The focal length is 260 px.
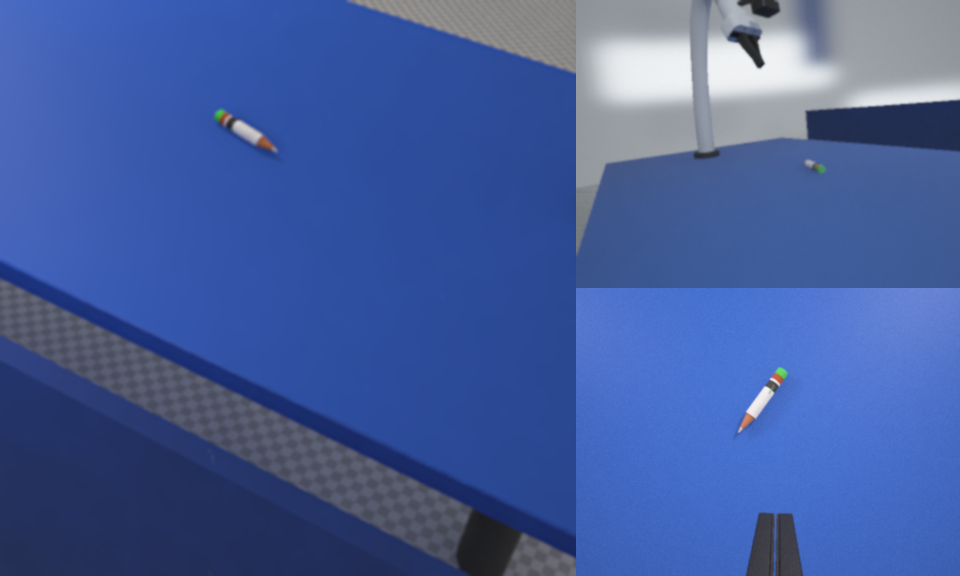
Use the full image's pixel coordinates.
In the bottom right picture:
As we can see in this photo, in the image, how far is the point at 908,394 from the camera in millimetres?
371

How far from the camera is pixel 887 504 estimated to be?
13.88 inches

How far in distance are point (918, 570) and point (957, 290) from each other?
1.321 feet

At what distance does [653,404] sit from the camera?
371mm

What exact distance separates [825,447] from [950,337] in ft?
0.800

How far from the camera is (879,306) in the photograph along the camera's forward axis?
38.7 centimetres

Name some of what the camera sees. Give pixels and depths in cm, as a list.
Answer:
- marker (764,397): 35.5 cm

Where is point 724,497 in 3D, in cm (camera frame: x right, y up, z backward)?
(-5.8, -8.9, -35.5)

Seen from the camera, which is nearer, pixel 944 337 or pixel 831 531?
pixel 831 531

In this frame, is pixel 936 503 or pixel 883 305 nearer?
pixel 936 503

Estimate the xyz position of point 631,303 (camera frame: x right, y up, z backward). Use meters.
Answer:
(-0.203, 0.191, -0.390)

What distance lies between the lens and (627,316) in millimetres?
388

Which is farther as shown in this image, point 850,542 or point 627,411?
point 627,411

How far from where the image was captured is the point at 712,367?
0.378m

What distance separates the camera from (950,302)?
38.8 cm

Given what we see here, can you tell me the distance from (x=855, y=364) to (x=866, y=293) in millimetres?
112

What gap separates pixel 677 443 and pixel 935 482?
0.357 m

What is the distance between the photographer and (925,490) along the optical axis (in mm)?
355
